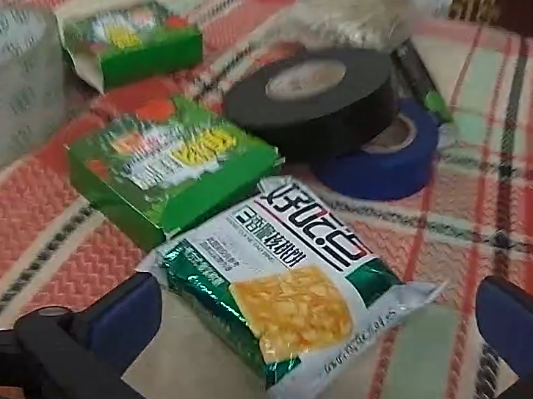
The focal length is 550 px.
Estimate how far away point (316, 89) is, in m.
0.222
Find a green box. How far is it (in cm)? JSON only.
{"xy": [172, 162], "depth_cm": 19.1}
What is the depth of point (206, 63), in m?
0.288
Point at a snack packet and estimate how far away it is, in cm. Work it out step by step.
Position in the image: (294, 279)
Endpoints: (221, 337), (349, 228)
Apparent size = sqrt((349 - 221)^2 + (337 - 228)^2) = 168 px
Physical size: about 5.0 cm
Distance from the camera = focal length * physical size / apparent size = 550 * 5.0 / 168 = 16.4 cm
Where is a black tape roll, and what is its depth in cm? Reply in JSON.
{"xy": [308, 100], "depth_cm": 21.5}
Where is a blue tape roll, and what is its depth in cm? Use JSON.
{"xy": [378, 158], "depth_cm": 21.6}
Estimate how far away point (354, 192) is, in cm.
21.8
